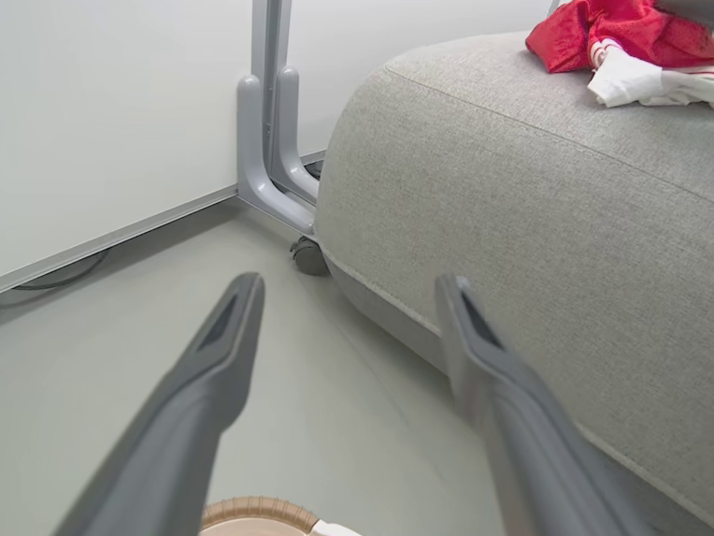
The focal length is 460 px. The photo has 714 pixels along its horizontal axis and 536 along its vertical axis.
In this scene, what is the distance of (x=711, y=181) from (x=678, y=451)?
7.89 inches

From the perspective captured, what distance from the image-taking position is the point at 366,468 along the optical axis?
0.470 meters

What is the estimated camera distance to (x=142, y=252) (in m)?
0.673

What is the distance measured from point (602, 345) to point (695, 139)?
6.58 inches

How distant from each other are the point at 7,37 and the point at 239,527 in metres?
0.441

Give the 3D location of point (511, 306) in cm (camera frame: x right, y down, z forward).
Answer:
(13.2, 3.3, 38.9)

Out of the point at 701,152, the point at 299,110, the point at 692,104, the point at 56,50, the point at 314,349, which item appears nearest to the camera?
the point at 701,152

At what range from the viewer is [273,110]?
695 mm

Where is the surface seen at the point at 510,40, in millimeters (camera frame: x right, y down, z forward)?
(164, -243, 474)

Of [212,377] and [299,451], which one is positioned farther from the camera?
[299,451]

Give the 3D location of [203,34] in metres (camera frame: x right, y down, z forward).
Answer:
(-0.182, -0.277, 0.529)

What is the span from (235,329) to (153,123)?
1.755 ft

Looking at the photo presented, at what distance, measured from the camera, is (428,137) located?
395 mm

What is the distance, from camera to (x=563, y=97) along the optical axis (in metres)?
0.364

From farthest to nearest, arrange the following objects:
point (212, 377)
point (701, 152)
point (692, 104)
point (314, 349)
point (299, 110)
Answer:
point (299, 110), point (314, 349), point (692, 104), point (701, 152), point (212, 377)

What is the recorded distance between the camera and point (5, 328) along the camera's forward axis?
1.752ft

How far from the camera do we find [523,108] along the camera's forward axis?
363 millimetres

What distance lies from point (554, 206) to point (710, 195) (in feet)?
0.323

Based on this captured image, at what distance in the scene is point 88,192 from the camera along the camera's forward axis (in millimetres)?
517

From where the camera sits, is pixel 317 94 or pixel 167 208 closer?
pixel 167 208

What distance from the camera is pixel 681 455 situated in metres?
0.336

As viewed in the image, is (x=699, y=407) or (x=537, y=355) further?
(x=537, y=355)

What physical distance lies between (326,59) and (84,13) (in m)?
0.382
